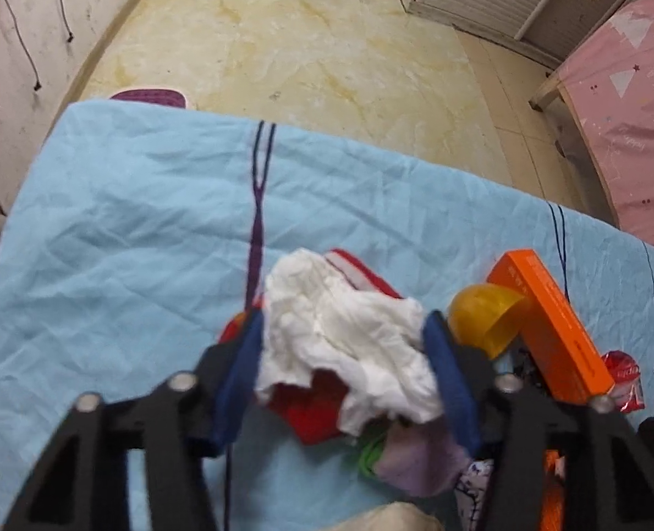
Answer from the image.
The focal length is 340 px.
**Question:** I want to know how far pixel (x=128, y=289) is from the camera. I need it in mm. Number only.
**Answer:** 135

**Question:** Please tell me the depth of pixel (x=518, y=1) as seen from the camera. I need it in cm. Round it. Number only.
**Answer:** 129

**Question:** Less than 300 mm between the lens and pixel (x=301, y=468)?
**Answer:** yes

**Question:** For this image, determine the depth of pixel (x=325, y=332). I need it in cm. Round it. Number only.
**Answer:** 11

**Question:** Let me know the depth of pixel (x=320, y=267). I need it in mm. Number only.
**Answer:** 123

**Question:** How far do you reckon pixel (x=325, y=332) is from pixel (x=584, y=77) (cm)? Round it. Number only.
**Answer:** 181

